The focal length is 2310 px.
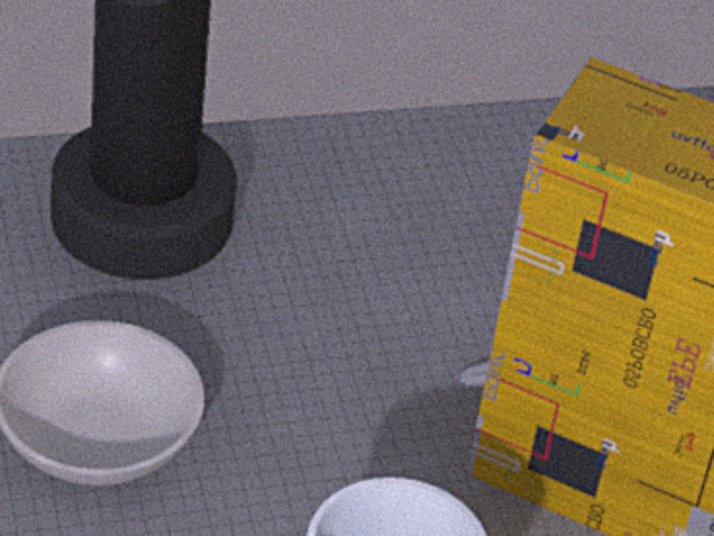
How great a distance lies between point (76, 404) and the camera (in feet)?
3.457

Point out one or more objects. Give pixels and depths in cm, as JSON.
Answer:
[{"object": "bowl", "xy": [97, 401], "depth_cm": 105.7}]

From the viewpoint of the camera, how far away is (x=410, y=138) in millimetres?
1220

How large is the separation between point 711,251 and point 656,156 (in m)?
0.043

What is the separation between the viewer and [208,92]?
2.664 m

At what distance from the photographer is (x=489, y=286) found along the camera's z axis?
114.4 centimetres

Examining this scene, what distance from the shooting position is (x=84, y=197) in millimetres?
1110

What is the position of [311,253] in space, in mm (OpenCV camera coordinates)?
(-23, -7, 1148)

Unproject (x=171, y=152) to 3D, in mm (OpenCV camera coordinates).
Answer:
(-88, -55, 1091)

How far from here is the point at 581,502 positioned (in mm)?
1028

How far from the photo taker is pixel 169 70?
3.462ft

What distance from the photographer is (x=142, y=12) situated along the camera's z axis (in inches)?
40.54
